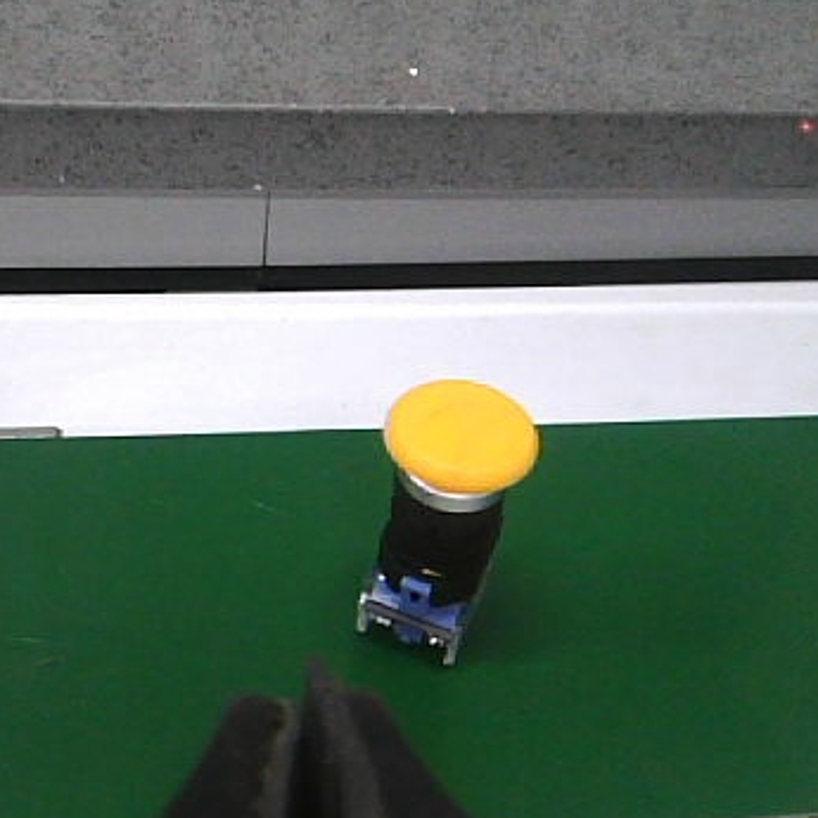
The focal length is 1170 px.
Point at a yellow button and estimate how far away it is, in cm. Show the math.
Location: (456, 435)
Edge pixels: (385, 436), (537, 436)
Span in pixels = 537 − 385 = 152 px
Physical span ≈ 3.7 cm
Distance from the camera = focal length × physical span / span in pixels = 1170 × 3.7 / 152 = 28.5 cm
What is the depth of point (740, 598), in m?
0.355
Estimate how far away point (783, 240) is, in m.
0.574
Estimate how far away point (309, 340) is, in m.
0.534
